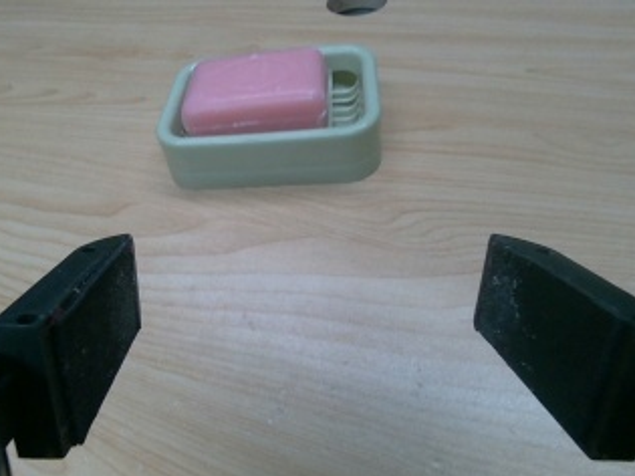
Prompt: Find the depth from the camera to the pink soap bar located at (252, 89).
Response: about 23.0 cm

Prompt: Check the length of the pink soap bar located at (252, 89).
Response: about 7.6 cm

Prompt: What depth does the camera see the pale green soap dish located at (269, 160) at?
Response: about 23.3 cm

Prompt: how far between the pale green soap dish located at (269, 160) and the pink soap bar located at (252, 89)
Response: about 3.8 cm

